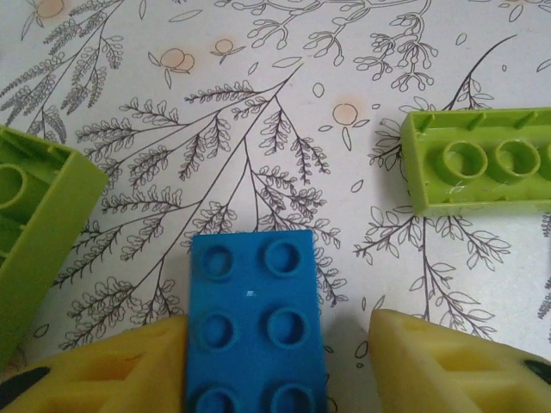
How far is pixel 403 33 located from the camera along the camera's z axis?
0.131m

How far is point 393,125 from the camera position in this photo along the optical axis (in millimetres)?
118

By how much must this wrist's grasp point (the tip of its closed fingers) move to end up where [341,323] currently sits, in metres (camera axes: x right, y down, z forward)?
(0.016, -0.001, 0.003)

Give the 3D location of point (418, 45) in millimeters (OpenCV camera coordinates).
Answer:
(55, -63, 129)

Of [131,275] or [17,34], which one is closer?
[131,275]

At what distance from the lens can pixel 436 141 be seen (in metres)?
0.107

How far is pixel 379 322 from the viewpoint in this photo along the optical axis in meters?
0.084

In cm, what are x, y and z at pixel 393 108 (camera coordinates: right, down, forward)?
(4.1, -3.5, 12.0)

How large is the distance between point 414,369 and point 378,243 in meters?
0.046

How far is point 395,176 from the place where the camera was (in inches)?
4.40

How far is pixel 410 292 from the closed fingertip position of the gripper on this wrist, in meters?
0.039

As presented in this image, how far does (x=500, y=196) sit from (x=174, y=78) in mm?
119

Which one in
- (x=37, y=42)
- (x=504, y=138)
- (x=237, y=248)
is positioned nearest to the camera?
(x=237, y=248)

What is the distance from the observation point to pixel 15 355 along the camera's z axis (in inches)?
3.74

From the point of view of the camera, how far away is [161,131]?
0.388 ft

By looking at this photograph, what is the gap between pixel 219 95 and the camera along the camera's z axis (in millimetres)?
123

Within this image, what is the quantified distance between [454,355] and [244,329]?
0.151 ft

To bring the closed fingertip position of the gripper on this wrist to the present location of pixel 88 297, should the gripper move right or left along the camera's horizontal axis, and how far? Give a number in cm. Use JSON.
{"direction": "left", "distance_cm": 5.9}

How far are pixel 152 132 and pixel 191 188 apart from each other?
0.026m

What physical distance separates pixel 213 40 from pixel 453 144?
3.79 inches

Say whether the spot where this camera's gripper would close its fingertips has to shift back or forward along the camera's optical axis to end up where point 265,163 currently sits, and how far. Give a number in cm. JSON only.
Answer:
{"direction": "forward", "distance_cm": 2.0}

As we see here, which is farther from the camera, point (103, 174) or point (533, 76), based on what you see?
point (533, 76)

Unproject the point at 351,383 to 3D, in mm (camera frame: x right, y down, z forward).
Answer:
(20, 49, 92)

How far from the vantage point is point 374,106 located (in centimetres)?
12.1

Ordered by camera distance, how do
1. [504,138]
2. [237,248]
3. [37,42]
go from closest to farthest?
[237,248] → [504,138] → [37,42]

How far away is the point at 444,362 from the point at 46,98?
0.152m
